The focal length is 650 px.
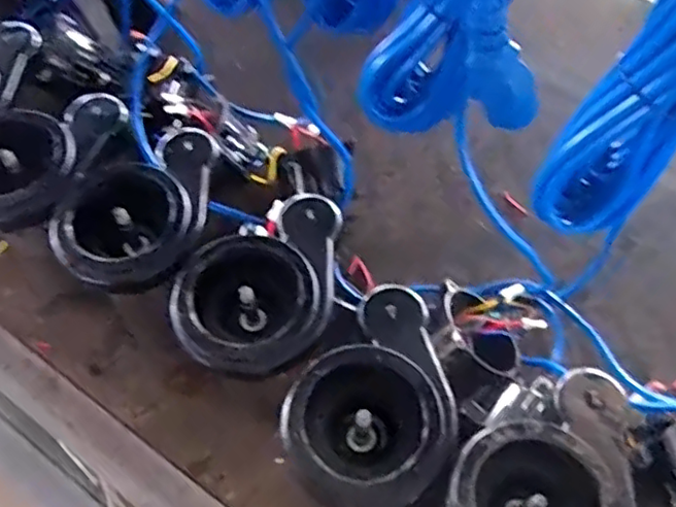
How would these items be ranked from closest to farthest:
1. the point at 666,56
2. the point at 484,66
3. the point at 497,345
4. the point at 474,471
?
1. the point at 484,66
2. the point at 666,56
3. the point at 474,471
4. the point at 497,345

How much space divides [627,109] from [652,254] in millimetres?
463

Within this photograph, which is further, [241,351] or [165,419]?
[165,419]

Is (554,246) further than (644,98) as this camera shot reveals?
Yes

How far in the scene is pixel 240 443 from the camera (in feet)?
2.046

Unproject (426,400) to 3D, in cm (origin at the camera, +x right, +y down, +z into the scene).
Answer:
(6.3, 10.5, 46.1)

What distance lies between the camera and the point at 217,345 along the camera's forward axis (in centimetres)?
49.2

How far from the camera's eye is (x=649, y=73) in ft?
0.985

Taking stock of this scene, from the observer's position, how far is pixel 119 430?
64.0cm

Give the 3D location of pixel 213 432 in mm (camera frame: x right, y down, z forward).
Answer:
(-120, 174, 630)

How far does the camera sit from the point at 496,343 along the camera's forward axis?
24.48 inches

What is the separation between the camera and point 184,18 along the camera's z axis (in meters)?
0.855

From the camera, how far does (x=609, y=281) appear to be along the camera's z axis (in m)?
0.706

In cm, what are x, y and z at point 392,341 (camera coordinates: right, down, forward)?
(4.1, 6.7, 49.2)

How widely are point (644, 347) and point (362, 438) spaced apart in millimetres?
344

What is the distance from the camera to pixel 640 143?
0.328 m

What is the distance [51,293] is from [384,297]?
0.419 m

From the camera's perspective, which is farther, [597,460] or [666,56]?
[597,460]

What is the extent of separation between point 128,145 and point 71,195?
0.115 m

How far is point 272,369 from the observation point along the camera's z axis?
49.6 cm

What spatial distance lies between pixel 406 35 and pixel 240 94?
66.2cm

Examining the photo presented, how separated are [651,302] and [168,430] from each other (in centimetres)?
52.1

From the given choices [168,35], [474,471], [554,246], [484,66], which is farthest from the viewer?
[168,35]
